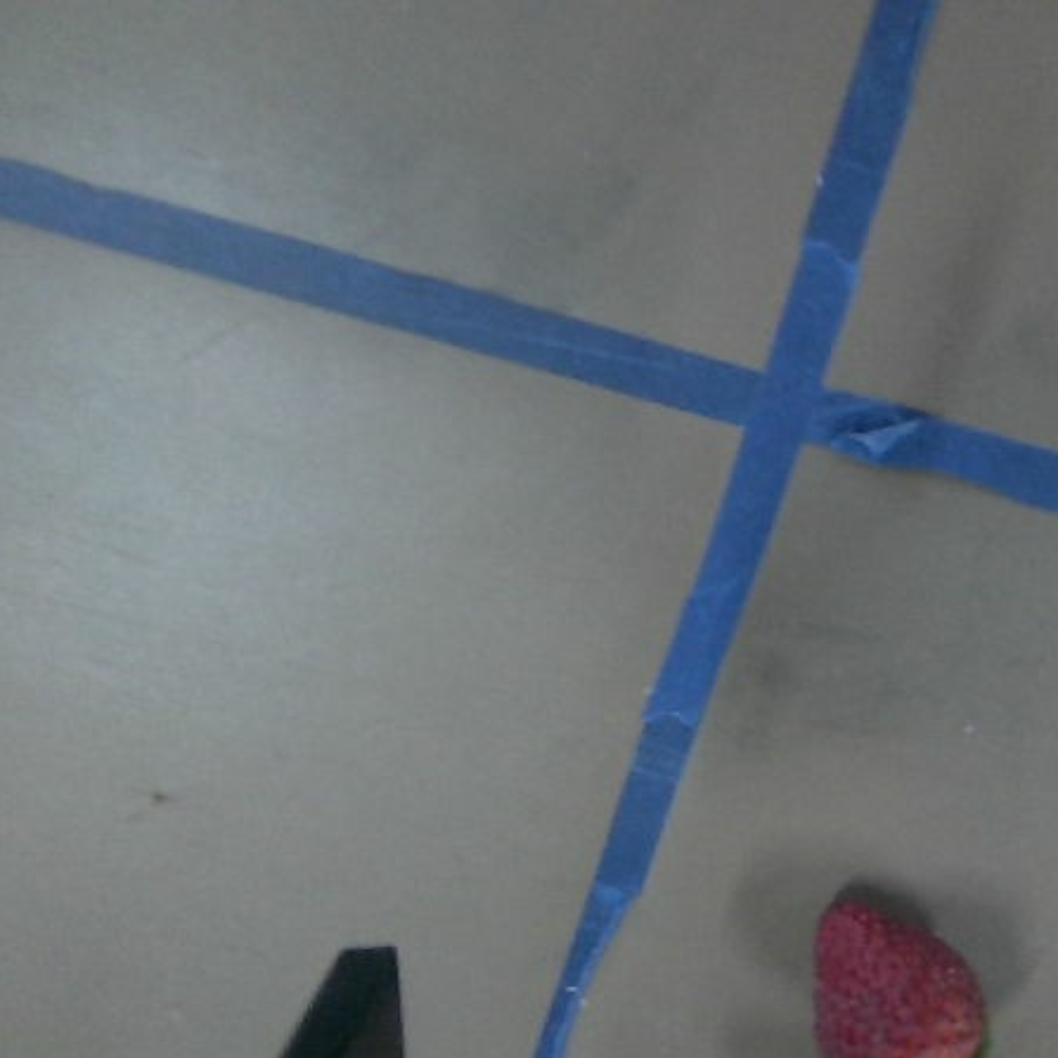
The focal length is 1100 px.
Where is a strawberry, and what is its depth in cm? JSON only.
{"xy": [895, 995], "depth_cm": 19.7}
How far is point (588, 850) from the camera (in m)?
0.217
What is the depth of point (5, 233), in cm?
18.3
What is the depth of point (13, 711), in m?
0.214
